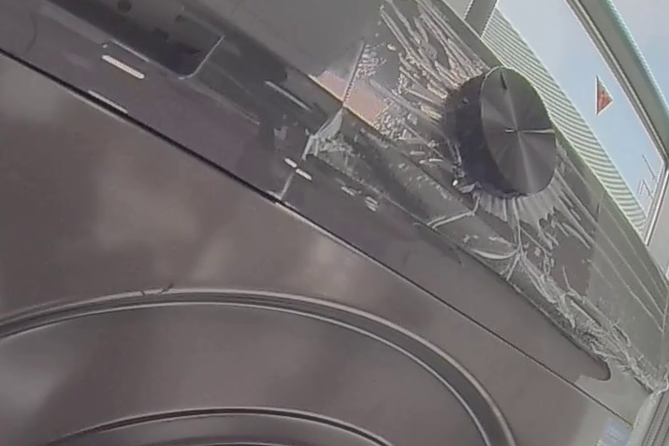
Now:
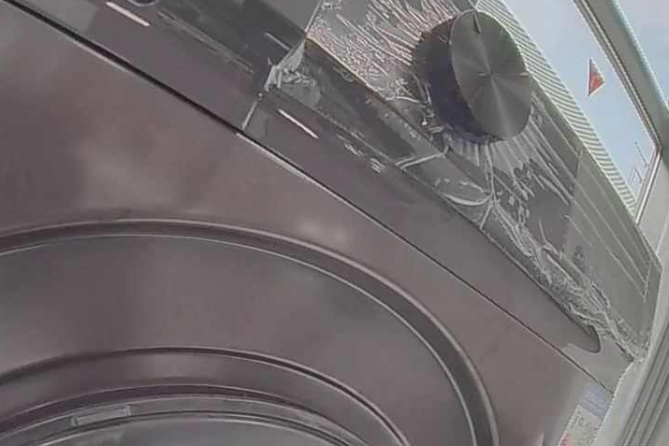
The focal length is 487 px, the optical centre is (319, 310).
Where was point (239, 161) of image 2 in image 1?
[276, 228]
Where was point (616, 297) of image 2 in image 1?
[636, 335]
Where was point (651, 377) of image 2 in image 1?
[665, 397]
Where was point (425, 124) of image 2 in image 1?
[455, 184]
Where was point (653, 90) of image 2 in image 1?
[660, 104]
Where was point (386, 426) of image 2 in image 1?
out of view
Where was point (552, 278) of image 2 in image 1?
[575, 321]
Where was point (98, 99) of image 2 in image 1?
[137, 172]
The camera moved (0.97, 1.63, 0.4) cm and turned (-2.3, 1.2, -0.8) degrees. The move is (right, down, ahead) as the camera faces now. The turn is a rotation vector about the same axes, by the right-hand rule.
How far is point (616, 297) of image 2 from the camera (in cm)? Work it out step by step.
Match in image 1: (636, 335)
Lens distortion: too large to triangulate
Estimated depth: about 31.0 cm
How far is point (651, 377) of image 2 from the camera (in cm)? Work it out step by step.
Match in image 1: (665, 397)
Lens distortion: too large to triangulate
Estimated depth: about 172.2 cm
